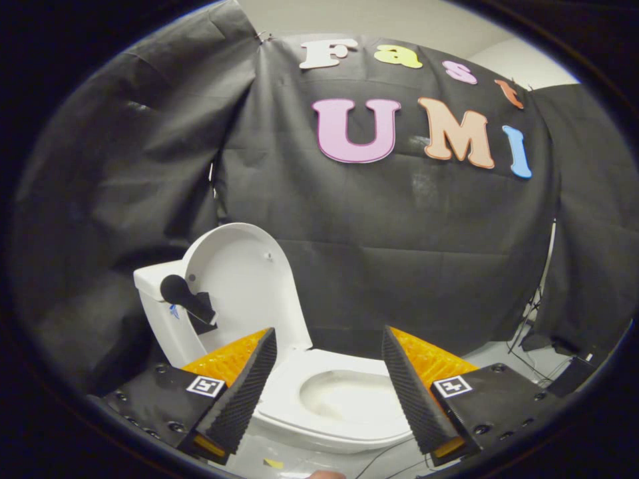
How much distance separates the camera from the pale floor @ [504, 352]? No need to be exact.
Around 0.67 meters
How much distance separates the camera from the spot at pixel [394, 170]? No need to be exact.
Around 0.68 meters
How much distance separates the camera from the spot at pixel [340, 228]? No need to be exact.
Around 0.72 meters
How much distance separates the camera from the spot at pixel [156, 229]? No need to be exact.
Around 0.43 meters
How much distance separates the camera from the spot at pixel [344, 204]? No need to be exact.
Around 0.71 meters
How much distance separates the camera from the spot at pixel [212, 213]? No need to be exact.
Around 0.67 meters
